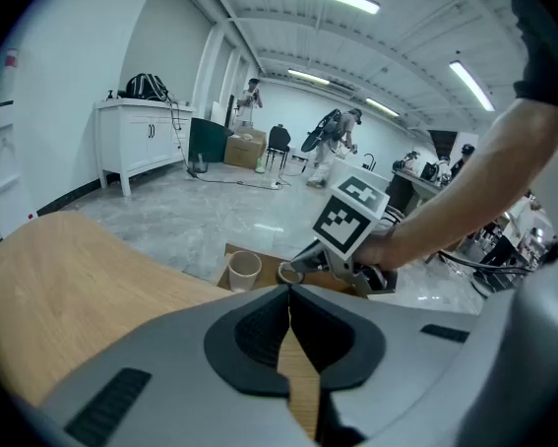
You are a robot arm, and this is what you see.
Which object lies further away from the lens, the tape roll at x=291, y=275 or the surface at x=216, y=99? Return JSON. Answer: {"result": "surface at x=216, y=99"}
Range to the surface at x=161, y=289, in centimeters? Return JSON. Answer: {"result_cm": 16.5}
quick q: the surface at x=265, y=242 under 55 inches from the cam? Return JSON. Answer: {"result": true}
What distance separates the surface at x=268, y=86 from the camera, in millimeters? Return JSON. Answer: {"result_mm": 3741}
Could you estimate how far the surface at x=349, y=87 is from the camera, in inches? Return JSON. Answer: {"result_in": 124.8}
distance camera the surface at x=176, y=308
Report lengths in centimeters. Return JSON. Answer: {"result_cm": 15.3}
